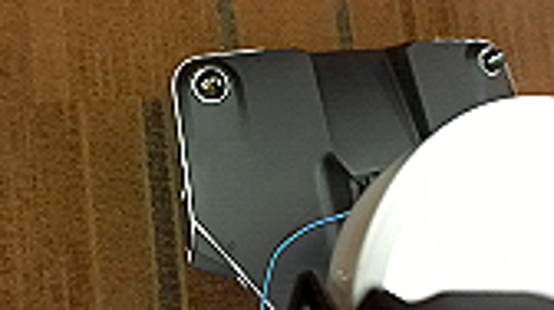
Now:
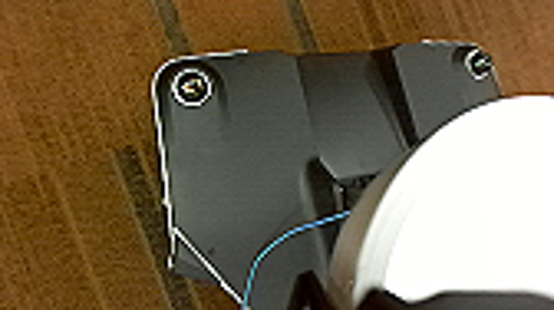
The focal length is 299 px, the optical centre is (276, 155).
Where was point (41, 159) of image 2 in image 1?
[74, 89]
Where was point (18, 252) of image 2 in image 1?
[28, 169]
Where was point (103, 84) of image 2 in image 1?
[149, 36]
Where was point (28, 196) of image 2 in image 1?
[53, 119]
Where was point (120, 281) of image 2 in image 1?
[114, 223]
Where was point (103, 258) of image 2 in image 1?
[105, 196]
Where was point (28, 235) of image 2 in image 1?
[43, 156]
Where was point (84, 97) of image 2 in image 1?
[128, 43]
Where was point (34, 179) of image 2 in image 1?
[62, 106]
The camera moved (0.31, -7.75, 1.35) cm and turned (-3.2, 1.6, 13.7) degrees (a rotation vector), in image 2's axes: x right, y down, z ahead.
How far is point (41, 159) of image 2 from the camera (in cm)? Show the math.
Match in image 1: (74, 89)
Lens distortion: small
Corrected for the turn = (74, 89) rotated by (3.2, -1.6, -13.7) degrees = (47, 122)
Disparity in y = 122 - 159 = -37 px
Pixels from centre = 122 - 155 = -33 px
Depth = (focal length · move down - pixels from centre · move ahead) / disparity = (299 · (-7.75) - (-33) · 1.35) / (-37) = (-2317.25 - (-44.55)) / (-37) = -2272.7 / (-37) = 61.4 cm
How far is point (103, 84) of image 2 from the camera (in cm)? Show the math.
Match in image 1: (149, 36)
Lens distortion: small
Corrected for the turn = (149, 36) rotated by (3.2, -1.6, -13.7) degrees = (109, 51)
Disparity in y = 51 - 84 = -33 px
Pixels from centre = 51 - 155 = -104 px
Depth = (focal length · move down - pixels from centre · move ahead) / disparity = (299 · (-7.75) - (-104) · 1.35) / (-33) = (-2317.25 - (-140.4)) / (-33) = -2176.85 / (-33) = 66.0 cm
